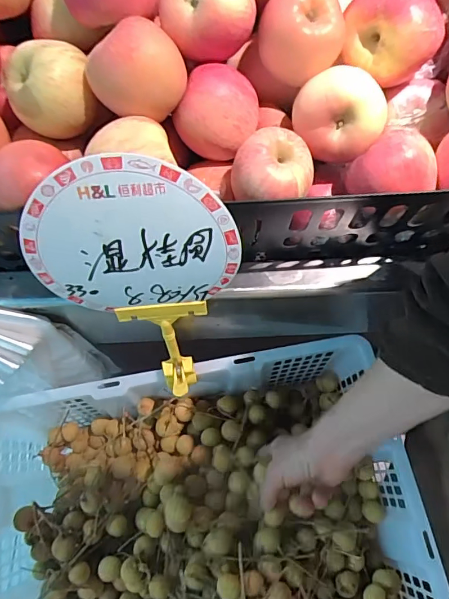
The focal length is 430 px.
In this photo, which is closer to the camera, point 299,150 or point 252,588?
point 299,150

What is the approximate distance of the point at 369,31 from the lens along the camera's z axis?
1.139 feet

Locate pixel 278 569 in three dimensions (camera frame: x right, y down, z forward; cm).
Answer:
(5.7, 28.5, 45.2)

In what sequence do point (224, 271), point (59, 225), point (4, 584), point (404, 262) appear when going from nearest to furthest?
point (59, 225) < point (224, 271) < point (404, 262) < point (4, 584)

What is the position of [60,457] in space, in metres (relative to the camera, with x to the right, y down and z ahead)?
(-0.242, 0.234, 0.633)

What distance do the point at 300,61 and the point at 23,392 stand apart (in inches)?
17.81

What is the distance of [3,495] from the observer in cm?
50.2

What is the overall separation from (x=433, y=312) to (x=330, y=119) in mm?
170

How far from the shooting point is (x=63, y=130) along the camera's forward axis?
14.19 inches

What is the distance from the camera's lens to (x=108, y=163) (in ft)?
0.953

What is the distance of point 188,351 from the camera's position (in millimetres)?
523

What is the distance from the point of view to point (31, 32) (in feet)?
1.318

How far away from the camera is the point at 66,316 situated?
0.447 metres

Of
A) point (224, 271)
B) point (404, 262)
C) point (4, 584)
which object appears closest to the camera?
point (224, 271)

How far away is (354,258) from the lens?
1.422 feet

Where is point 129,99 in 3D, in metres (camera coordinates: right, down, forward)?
(-0.073, -0.153, 0.329)

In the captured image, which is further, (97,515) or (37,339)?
(97,515)

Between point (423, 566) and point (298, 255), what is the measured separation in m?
0.354

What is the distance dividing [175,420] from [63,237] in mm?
327

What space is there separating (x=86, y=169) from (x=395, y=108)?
0.278m

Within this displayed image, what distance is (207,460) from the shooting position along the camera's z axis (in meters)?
0.536

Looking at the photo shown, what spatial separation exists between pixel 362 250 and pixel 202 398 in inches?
12.48

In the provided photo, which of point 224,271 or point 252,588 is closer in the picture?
point 224,271
